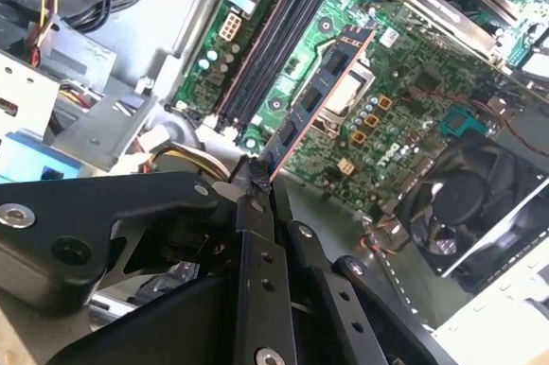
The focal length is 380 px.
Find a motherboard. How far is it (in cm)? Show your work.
Location: (419, 84)
Endpoints: (180, 88), (523, 102)
Size in pixels = √((523 − 180)² + (102 − 88)²) = 343 px
Physical size ≈ 28.3 cm
Distance from the camera = focal length × physical size ÷ size in pixels = 380 × 28.3 ÷ 343 = 31.4 cm
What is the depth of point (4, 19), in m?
0.26
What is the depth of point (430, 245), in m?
0.28
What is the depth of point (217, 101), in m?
0.33
